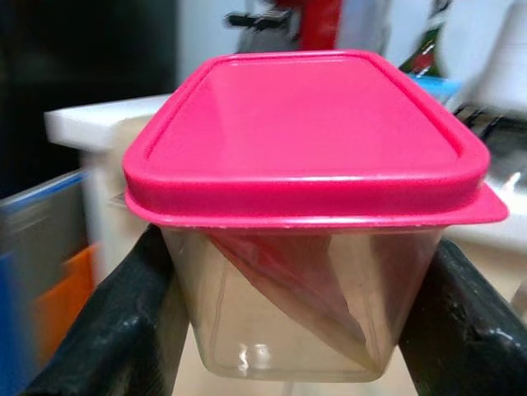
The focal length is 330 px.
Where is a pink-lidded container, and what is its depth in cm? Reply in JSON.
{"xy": [302, 179], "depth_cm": 5.4}
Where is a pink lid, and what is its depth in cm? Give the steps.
Location: (295, 139)
Endpoints: (136, 139), (478, 139)
Span in pixels = 478 − 136 = 342 px
Physical span ≈ 6.7 cm
Depth = focal length × physical span ÷ span in pixels = 330 × 6.7 ÷ 342 = 6.5 cm
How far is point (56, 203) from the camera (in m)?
0.404
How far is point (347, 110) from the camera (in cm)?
7.9
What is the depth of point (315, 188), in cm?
5.4
